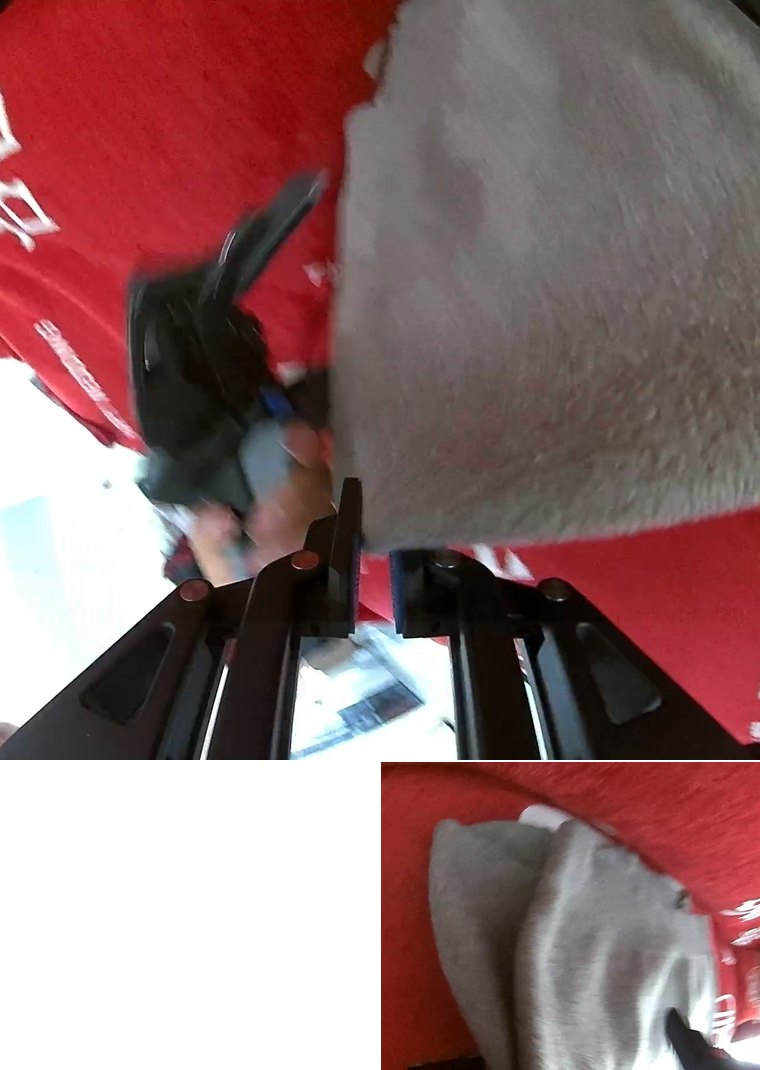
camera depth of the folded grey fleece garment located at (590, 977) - 13 centimeters
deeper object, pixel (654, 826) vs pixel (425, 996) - pixel (654, 826)
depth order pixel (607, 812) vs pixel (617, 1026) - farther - pixel (607, 812)
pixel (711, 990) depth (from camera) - 28 centimeters
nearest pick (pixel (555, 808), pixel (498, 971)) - pixel (498, 971)
